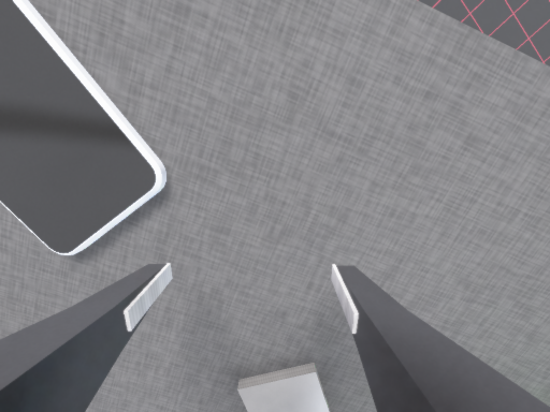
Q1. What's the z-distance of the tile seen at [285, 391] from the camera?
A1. 0.147 m.

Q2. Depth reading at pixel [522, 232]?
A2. 0.124 m.

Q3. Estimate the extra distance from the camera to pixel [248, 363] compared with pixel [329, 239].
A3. 0.023 m.

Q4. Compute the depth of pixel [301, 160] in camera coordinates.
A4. 0.115 m.

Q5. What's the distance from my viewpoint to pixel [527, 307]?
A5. 0.136 m.

